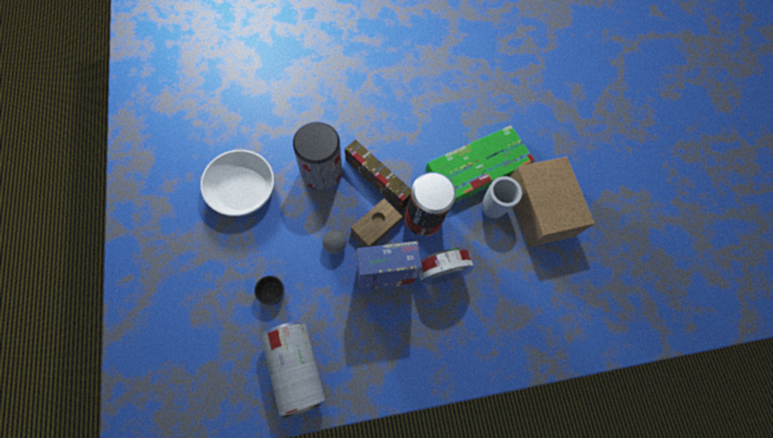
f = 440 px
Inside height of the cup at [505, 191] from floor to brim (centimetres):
6.7
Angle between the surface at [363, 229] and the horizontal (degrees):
0
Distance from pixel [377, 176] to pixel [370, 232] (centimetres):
9.4
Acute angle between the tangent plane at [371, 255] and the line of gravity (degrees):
90
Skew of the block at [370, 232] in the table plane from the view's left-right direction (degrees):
43
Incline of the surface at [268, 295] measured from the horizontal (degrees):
0
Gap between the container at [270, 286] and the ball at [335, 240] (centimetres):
8.5
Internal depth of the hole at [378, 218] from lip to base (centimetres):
0.9
